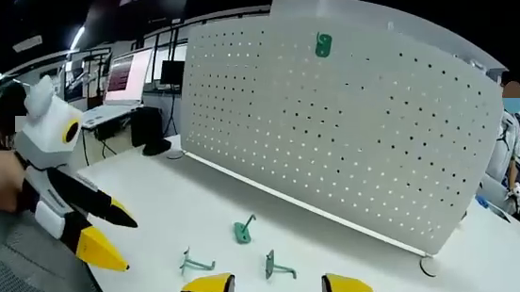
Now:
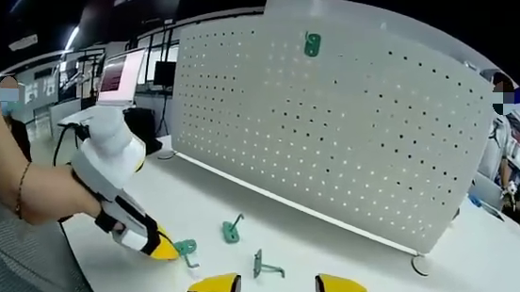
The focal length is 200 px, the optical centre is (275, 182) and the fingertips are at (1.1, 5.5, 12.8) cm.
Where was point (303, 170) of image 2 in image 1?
[314, 171]
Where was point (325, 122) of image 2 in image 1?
[336, 124]
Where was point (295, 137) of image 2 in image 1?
[306, 138]
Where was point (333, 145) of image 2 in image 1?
[343, 146]
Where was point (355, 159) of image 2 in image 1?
[366, 160]
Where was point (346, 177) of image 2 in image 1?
[356, 178]
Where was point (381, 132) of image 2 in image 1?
[391, 133]
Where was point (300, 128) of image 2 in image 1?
[311, 129]
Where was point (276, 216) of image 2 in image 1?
[287, 217]
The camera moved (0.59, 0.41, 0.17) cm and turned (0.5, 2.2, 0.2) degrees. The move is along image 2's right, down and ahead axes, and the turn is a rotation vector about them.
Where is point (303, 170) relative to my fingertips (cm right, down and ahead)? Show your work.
Match in image 1: (314, 171)
Lens distortion: small
Without the rotation = (314, 171) rotated by (-0.5, -2.2, -0.2) degrees = (306, 173)
Parallax in x = 306 - 303 = 3 px, too small to triangulate
Estimated depth ≈ 37.4 cm
Right of the camera ≈ 5.3 cm
Down from the camera ≈ -2.1 cm
From the fingertips = (right, down, depth) - fingertips = (5.3, -2.1, 37.4) - (1.1, 5.5, 12.8) = (4.2, -7.6, 24.6) cm
Is that point where the fingertips would close? no
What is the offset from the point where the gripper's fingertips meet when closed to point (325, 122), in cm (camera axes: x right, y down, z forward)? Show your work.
Match in image 1: (336, 124)
Lens distortion: small
Without the rotation = (336, 124) rotated by (-0.5, -2.2, -0.2) degrees = (327, 126)
Parallax in y = 126 - 122 = 4 px, too small to triangulate
Estimated depth ≈ 32.3 cm
Right of the camera ≈ 8.5 cm
Down from the camera ≈ -10.2 cm
From the fingertips = (right, down, depth) - fingertips = (8.5, -10.2, 32.3) - (1.1, 5.5, 12.8) = (7.4, -15.7, 19.5) cm
Is that point where the fingertips would close? no
